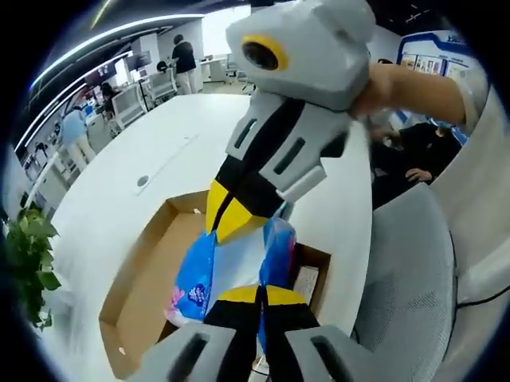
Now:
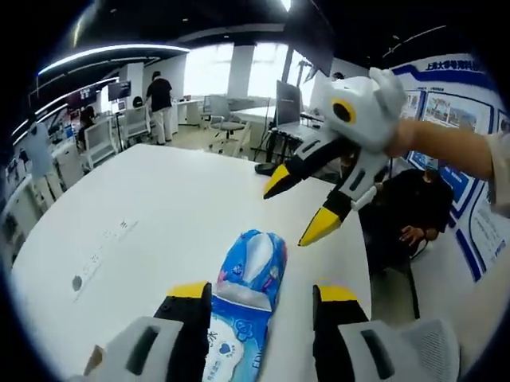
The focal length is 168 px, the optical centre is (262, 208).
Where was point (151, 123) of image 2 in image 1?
[177, 83]
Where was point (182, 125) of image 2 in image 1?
[206, 82]
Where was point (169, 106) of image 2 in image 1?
[193, 66]
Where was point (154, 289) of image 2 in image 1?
[217, 165]
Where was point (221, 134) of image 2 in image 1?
[248, 87]
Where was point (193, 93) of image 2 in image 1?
[214, 53]
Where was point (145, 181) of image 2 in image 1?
[197, 114]
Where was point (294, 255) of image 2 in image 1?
hidden
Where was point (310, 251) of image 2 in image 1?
hidden
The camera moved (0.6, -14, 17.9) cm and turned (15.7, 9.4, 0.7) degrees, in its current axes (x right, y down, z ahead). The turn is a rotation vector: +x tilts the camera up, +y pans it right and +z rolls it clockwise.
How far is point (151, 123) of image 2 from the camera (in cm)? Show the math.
Same point in image 1: (177, 83)
Lens distortion: too large to triangulate
Depth by eye ≈ 233.4 cm
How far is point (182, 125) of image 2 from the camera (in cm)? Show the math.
Same point in image 1: (206, 82)
Lens distortion: too large to triangulate
Depth by eye ≈ 374.9 cm
